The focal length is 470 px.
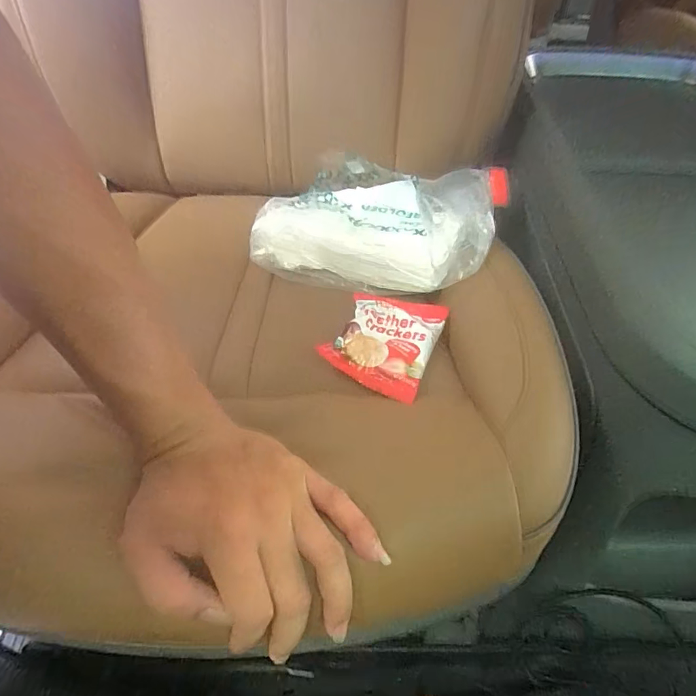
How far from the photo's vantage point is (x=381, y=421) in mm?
322

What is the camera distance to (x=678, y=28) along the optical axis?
2.713 feet

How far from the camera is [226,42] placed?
0.613 metres

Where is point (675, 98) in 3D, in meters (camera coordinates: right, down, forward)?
(0.463, -0.349, 0.666)

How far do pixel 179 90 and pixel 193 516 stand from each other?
66.5 centimetres

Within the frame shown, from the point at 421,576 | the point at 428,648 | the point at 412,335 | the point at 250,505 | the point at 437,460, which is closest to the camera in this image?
the point at 250,505

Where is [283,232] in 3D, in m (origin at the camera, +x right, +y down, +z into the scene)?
(-0.058, -0.106, 0.453)

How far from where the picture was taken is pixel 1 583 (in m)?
0.278

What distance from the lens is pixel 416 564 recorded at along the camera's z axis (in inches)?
10.80

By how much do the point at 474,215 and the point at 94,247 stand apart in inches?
11.36

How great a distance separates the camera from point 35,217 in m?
0.233

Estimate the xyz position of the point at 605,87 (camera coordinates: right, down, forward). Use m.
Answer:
(0.369, -0.369, 0.681)

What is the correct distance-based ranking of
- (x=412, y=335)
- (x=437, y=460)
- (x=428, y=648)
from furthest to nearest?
(x=428, y=648), (x=412, y=335), (x=437, y=460)

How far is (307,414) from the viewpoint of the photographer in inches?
12.82

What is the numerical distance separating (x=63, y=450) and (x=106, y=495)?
0.048 metres

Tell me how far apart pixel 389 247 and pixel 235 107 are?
1.413 ft

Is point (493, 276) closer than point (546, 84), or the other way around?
point (493, 276)

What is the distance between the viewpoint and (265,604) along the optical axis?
233 millimetres

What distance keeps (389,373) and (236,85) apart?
1.765 ft

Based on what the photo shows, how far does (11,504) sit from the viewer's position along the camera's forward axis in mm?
274

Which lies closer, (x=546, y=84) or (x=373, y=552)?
(x=373, y=552)

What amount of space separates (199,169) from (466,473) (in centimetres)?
72.5

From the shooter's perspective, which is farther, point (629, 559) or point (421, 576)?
point (629, 559)
